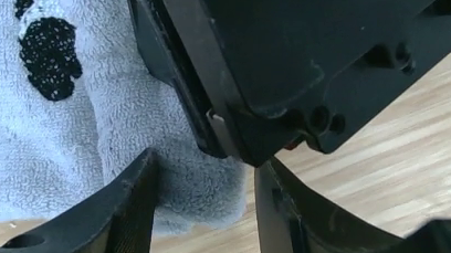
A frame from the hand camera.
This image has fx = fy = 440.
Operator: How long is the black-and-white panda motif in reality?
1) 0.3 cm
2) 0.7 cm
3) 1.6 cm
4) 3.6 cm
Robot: 4) 3.6 cm
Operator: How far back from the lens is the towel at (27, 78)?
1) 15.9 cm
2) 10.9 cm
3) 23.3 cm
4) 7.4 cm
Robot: 1) 15.9 cm
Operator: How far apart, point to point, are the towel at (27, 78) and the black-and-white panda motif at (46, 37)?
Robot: 1.7 cm
